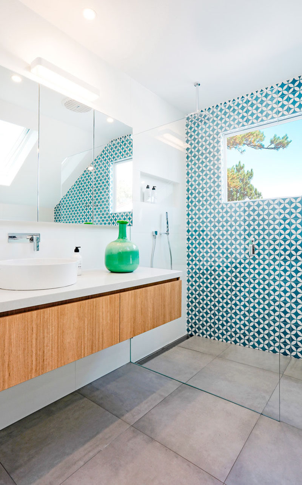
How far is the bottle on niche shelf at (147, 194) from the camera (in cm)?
257.6
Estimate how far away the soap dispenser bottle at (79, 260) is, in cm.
185.6
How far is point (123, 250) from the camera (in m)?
1.96
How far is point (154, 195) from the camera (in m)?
2.59
